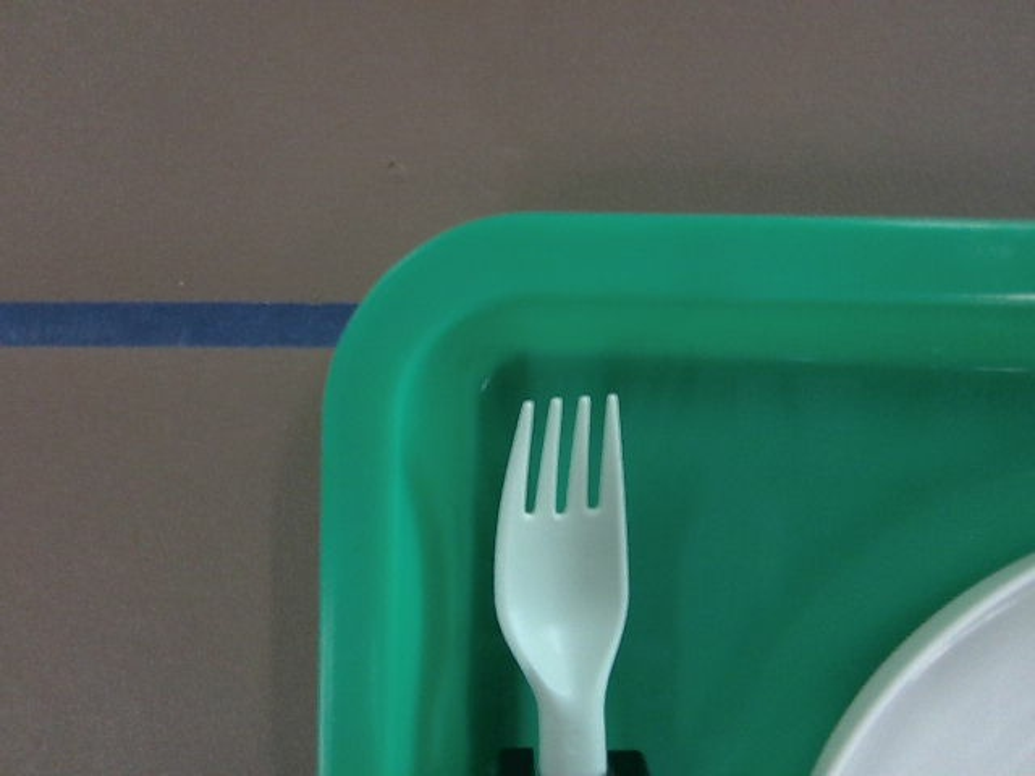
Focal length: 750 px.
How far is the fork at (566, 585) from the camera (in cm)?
14.7
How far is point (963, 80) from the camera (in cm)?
16.1
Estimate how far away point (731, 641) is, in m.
0.16
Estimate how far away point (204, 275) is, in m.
0.17
